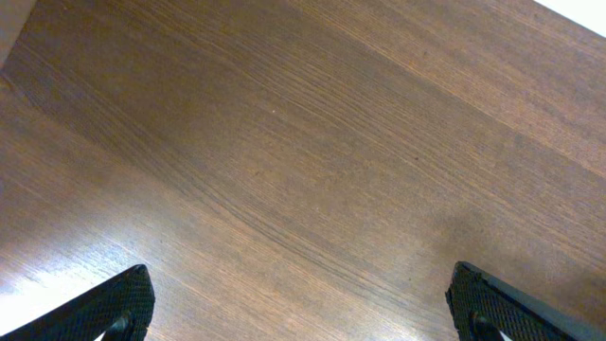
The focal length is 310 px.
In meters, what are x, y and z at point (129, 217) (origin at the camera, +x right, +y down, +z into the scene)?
(-0.226, 0.059, 0.394)

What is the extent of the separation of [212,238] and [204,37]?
257 millimetres

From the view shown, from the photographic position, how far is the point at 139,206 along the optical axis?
15.48 inches

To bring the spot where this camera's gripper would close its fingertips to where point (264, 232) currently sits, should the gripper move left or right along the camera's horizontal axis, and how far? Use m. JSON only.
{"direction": "left", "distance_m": 0.049}

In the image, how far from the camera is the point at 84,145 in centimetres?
39.7

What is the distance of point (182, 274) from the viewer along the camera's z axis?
39.1 cm

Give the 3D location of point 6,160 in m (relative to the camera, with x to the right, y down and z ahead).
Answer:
(-0.392, -0.014, 0.400)

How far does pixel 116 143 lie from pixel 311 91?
0.259 m

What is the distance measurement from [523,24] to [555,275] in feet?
1.026

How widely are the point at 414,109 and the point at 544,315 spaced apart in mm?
349

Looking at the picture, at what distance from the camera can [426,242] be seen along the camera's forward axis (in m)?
0.380

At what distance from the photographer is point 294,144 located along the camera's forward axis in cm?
38.7

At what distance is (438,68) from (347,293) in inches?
11.90

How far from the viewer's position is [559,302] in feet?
1.224

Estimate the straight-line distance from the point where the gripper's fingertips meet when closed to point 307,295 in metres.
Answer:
0.314

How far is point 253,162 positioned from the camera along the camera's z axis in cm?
38.8

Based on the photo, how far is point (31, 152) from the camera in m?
0.399

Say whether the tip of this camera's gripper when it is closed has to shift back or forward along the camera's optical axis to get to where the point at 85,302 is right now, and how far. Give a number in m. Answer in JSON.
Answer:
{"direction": "back", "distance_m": 0.026}

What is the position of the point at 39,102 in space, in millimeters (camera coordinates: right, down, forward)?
(-348, -90, 399)

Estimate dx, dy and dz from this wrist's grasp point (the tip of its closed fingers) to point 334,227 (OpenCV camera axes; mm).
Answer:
(39, 37, 289)

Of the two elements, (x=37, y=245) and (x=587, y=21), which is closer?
(x=587, y=21)

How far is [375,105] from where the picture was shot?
384mm

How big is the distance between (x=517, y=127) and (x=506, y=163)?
47 mm
